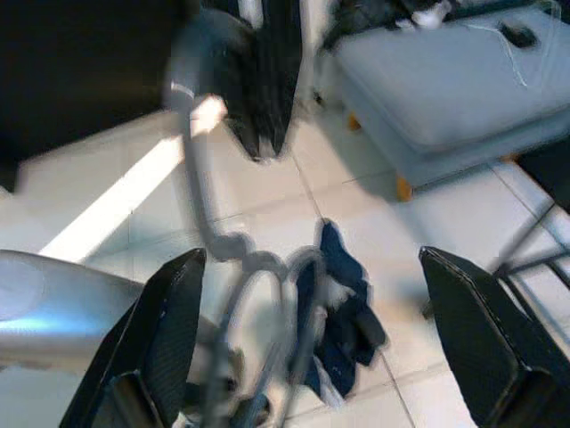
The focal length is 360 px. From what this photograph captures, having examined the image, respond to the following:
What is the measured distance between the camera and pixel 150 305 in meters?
0.081

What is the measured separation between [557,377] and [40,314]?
0.986 feet

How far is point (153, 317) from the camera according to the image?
78mm

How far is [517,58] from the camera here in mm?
802

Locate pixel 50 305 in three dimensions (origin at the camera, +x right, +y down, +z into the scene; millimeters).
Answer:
(-174, 70, 259)

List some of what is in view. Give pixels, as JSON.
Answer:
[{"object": "garment", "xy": [343, 313]}, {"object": "blurred hook", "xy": [258, 267]}]

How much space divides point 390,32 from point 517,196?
1.803 feet

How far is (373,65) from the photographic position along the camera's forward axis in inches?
32.77

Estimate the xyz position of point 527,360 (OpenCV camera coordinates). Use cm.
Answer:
(4.5, 2.8, 6.7)

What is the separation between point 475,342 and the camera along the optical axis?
8.0cm

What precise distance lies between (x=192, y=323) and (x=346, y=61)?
2.946ft

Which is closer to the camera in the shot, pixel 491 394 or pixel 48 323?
pixel 491 394

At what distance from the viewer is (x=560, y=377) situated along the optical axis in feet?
0.210

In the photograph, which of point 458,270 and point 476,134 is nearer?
point 458,270

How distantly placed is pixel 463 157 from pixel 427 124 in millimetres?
117

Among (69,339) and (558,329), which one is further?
(558,329)

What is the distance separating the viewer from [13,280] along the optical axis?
0.255m

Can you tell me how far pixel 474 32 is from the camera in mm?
844
